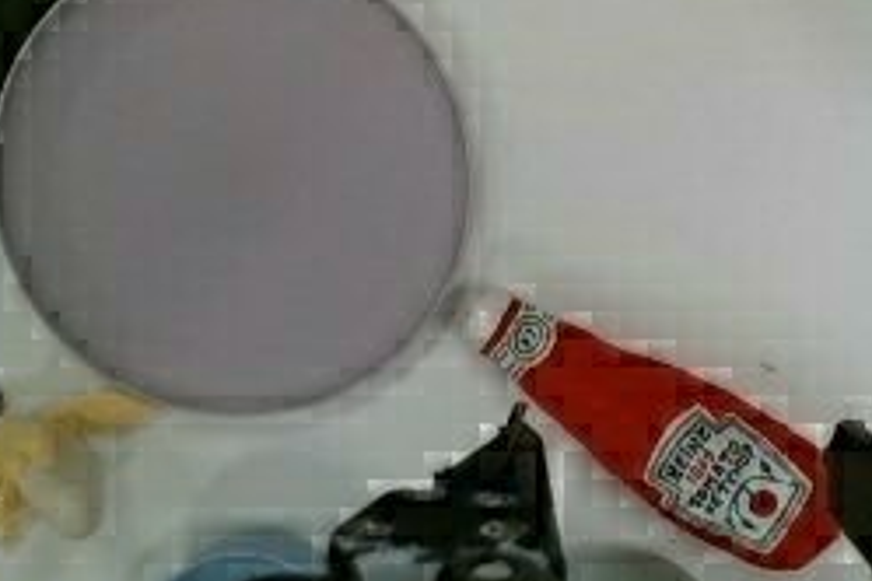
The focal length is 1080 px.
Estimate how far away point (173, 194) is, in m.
0.54
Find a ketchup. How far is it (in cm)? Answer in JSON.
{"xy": [716, 463], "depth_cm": 52.3}
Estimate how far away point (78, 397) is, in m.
0.57
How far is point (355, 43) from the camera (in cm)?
54.7
